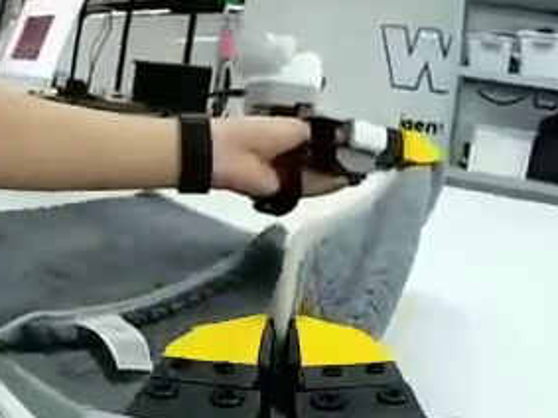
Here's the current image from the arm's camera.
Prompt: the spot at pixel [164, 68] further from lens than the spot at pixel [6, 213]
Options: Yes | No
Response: Yes

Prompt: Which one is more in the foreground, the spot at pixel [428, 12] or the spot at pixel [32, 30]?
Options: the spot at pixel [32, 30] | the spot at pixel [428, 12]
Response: the spot at pixel [32, 30]

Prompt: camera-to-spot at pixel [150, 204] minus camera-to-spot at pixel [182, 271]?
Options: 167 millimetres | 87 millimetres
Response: 167 millimetres

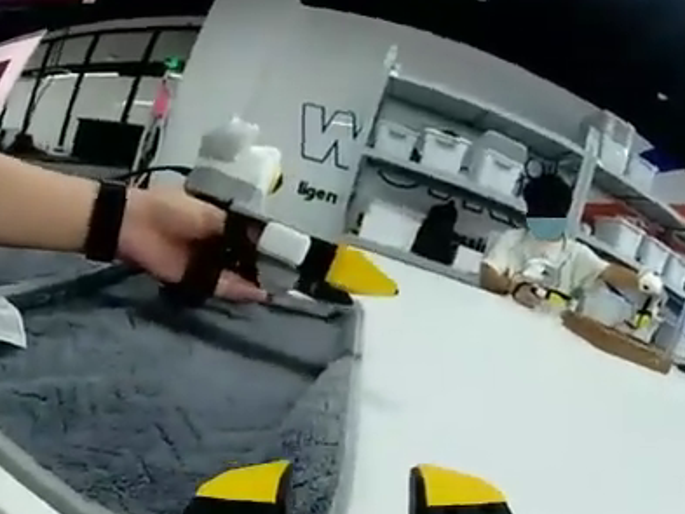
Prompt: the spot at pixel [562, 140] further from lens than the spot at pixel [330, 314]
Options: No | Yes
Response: Yes

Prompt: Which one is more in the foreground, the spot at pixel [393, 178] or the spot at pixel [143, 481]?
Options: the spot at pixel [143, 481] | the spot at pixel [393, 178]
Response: the spot at pixel [143, 481]

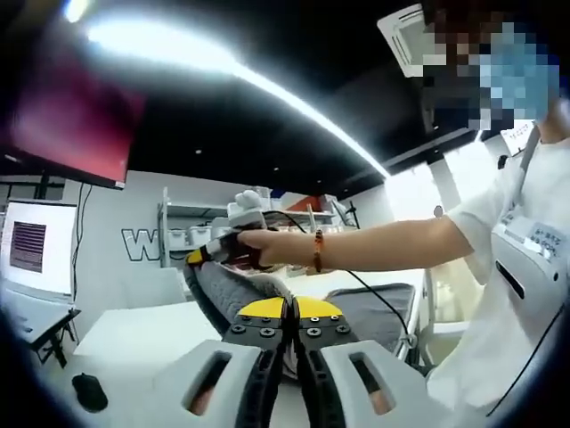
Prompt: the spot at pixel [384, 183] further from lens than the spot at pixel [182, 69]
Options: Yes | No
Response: Yes

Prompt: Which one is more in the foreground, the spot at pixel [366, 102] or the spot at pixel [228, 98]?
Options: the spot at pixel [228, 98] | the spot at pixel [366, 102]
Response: the spot at pixel [228, 98]

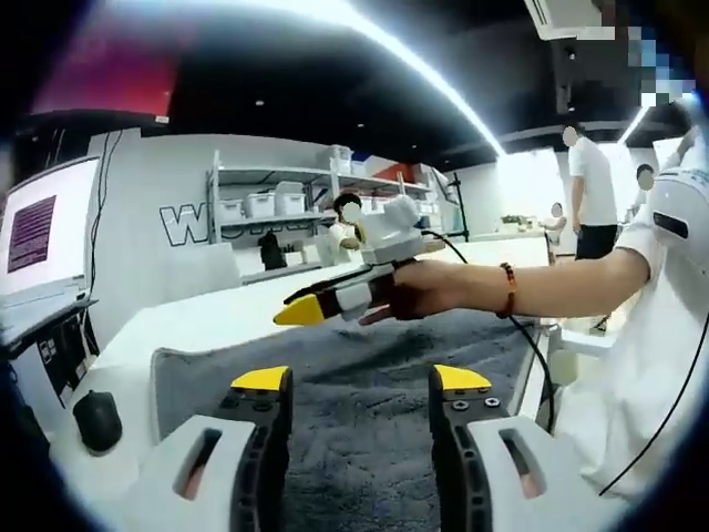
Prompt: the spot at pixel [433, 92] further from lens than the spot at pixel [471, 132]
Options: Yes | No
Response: No

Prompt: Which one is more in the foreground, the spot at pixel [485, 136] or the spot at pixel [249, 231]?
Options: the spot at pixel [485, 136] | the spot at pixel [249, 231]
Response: the spot at pixel [249, 231]

